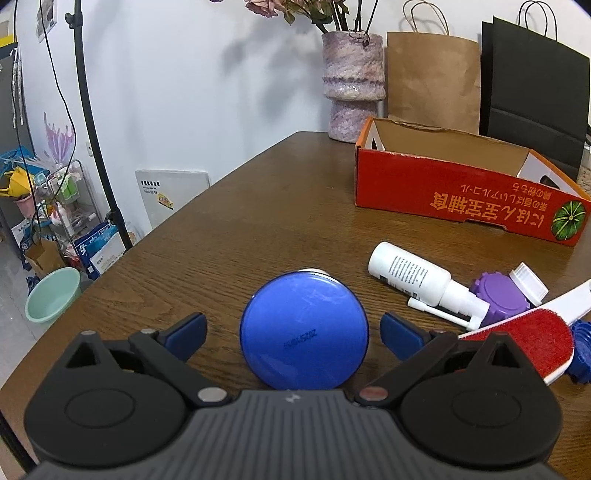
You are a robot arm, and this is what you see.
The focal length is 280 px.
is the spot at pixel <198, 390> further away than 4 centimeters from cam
yes
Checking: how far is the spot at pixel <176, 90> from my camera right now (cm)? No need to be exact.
approximately 73 centimeters
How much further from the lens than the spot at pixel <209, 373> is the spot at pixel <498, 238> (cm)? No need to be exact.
approximately 10 centimeters
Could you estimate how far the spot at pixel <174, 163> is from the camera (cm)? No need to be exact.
approximately 91 centimeters
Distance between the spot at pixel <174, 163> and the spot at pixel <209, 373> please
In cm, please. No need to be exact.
approximately 93 centimeters
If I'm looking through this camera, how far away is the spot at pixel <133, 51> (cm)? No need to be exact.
approximately 68 centimeters
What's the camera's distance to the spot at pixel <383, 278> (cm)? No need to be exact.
approximately 20 centimeters
